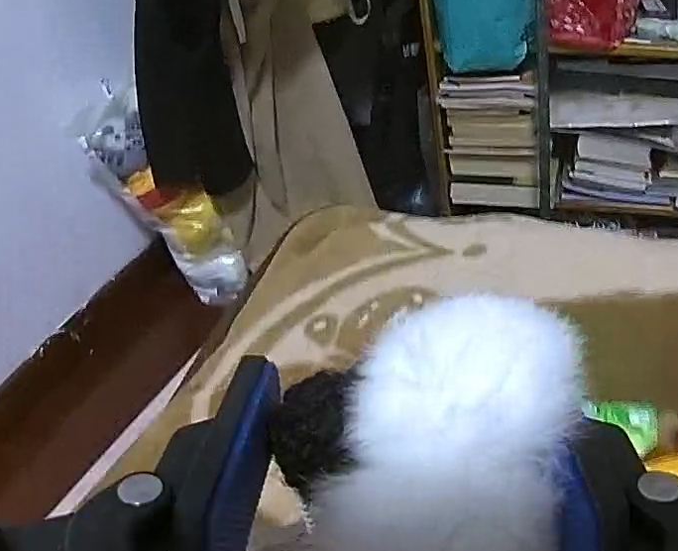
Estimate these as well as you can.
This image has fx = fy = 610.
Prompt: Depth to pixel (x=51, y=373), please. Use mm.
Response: 1133 millimetres.

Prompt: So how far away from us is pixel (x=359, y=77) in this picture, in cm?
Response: 114 centimetres.

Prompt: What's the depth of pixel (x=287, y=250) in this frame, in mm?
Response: 709 millimetres.

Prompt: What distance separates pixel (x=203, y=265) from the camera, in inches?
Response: 48 inches.

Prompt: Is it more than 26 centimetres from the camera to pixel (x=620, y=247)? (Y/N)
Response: Y.

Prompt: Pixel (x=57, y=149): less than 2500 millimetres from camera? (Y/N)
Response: Y.

